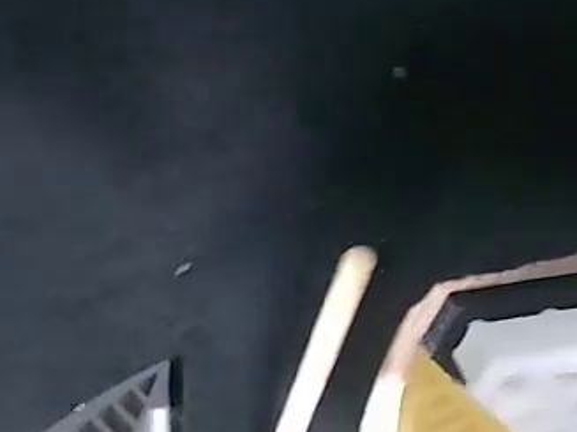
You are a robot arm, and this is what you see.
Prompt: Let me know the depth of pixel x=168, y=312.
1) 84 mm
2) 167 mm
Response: 2)

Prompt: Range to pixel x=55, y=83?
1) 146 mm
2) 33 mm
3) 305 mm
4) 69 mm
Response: 1)

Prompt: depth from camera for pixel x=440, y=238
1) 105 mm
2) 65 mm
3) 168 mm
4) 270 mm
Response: 3)

